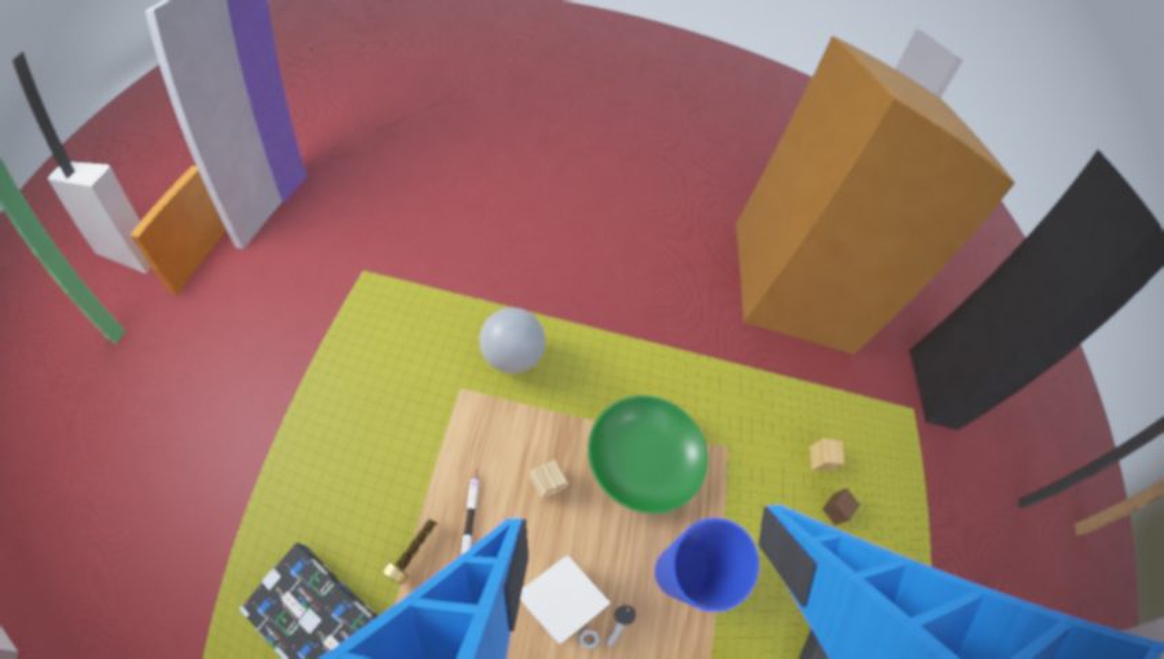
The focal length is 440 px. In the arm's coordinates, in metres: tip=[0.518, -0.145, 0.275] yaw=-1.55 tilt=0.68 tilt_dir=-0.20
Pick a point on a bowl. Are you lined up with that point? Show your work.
Bowl: pixel (647, 455)
Going straight down, the gripper lands at: (552, 574)
Offset right in the picture ≈ 0.100 m
Offset up in the picture ≈ 0.120 m
Picture right, in the arm's axes = (cos(yaw), sin(yaw)) = (cos(-1.55), sin(-1.55)) = (0.021, -1.000)
Picture up, in the arm's axes = (-sin(yaw), cos(yaw)) = (1.000, 0.021)
Move = offset right * picture right + offset up * picture up = 0.100 * (0.021, -1.000) + 0.120 * (1.000, 0.021) = (0.122, -0.097) m
Goal = tip + move = (0.518, -0.145) + (0.122, -0.097) = (0.640, -0.242) m
Length of the move = sqrt(0.122^2 + (-0.097)^2) = 0.156 m
Lined up (within 0.02 m)? 0.156 >= 0.02, so no
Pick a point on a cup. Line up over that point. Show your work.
Cup: pixel (708, 566)
Going straight down, the gripper lands at: (552, 574)
Offset right in the picture ≈ 0.154 m
Offset up in the picture ≈ 0.003 m
Picture right, in the arm's axes = (cos(yaw), sin(yaw)) = (cos(-1.55), sin(-1.55)) = (0.021, -1.000)
Picture up, in the arm's axes = (-sin(yaw), cos(yaw)) = (1.000, 0.021)
Move = offset right * picture right + offset up * picture up = 0.154 * (0.021, -1.000) + 0.003 * (1.000, 0.021) = (0.006, -0.154) m
Goal = tip + move = (0.518, -0.145) + (0.006, -0.154) = (0.524, -0.299) m
Length of the move = sqrt(0.006^2 + (-0.154)^2) = 0.154 m
Already lined up (within 0.02 m)? 0.154 >= 0.02, so no
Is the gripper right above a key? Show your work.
Key: pixel (622, 621)
Going straight down, the gripper lands at: (552, 574)
Offset right in the picture ≈ 0.068 m
Offset up in the picture ≈ -0.043 m
Picture right, in the arm's axes = (cos(yaw), sin(yaw)) = (cos(-1.55), sin(-1.55)) = (0.021, -1.000)
Picture up, in the arm's axes = (-sin(yaw), cos(yaw)) = (1.000, 0.021)
Move = offset right * picture right + offset up * picture up = 0.068 * (0.021, -1.000) + (-0.043) * (1.000, 0.021) = (-0.042, -0.069) m
Goal = tip + move = (0.518, -0.145) + (-0.042, -0.069) = (0.476, -0.214) m
Length of the move = sqrt((-0.042)^2 + (-0.069)^2) = 0.081 m
Lined up (within 0.02 m)? 0.081 >= 0.02, so no
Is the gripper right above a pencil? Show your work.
Pencil: pixel (470, 512)
Going straight down, the gripper lands at: (552, 574)
Offset right in the picture ≈ -0.070 m
Offset up in the picture ≈ 0.054 m
Picture right, in the arm's axes = (cos(yaw), sin(yaw)) = (cos(-1.55), sin(-1.55)) = (0.021, -1.000)
Picture up, in the arm's axes = (-sin(yaw), cos(yaw)) = (1.000, 0.021)
Move = offset right * picture right + offset up * picture up = -0.070 * (0.021, -1.000) + 0.054 * (1.000, 0.021) = (0.053, 0.071) m
Goal = tip + move = (0.518, -0.145) + (0.053, 0.071) = (0.571, -0.074) m
Length of the move = sqrt(0.053^2 + 0.071^2) = 0.089 m
Lined up (within 0.02 m)? 0.089 >= 0.02, so no
